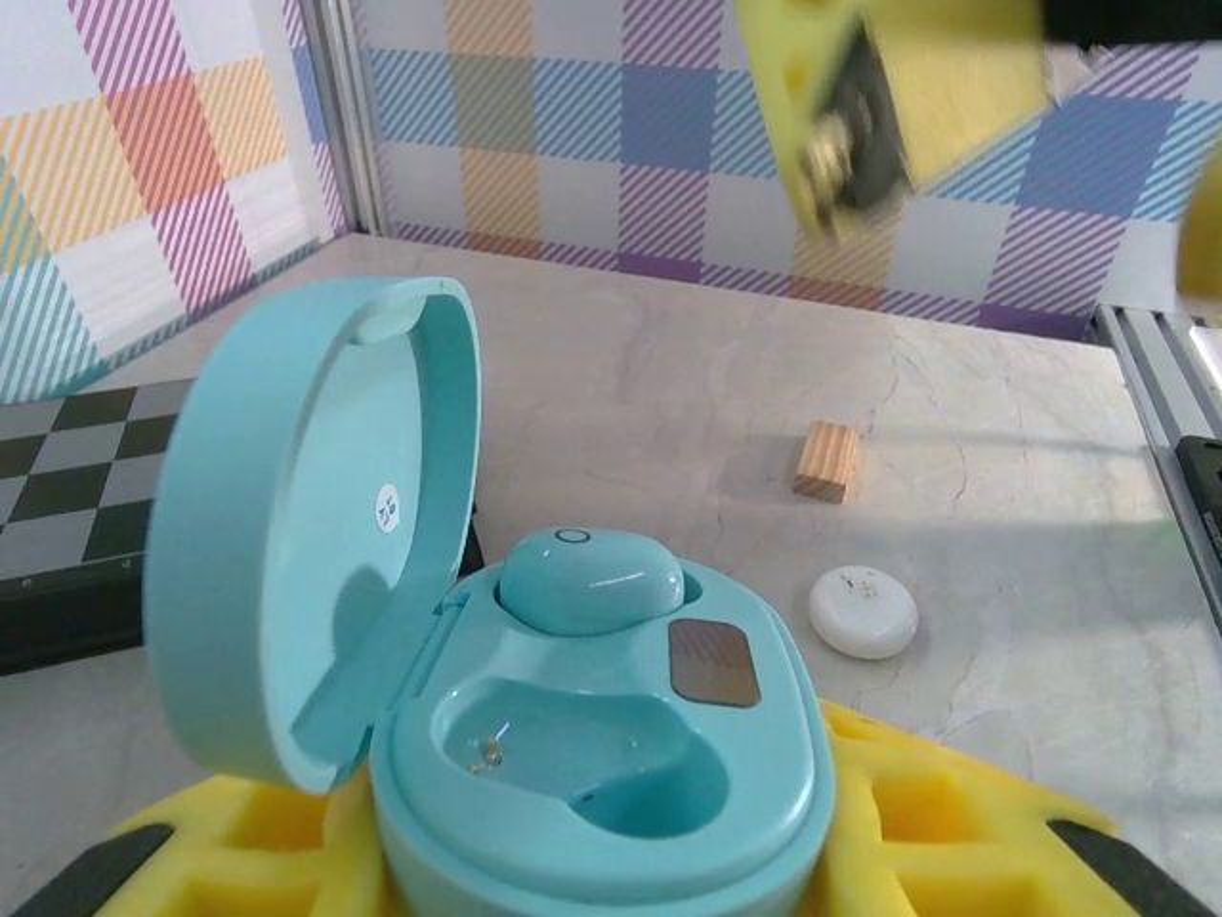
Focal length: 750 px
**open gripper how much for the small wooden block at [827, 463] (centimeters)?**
About 3.3 centimeters, judging by the image.

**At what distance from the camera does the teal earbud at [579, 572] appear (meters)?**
About 0.081 meters.

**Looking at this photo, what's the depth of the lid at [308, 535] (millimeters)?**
69 millimeters.

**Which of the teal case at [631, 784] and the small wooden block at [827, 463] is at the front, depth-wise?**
Should be the teal case.

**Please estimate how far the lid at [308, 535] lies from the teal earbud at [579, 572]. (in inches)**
My estimate is 1.1 inches.

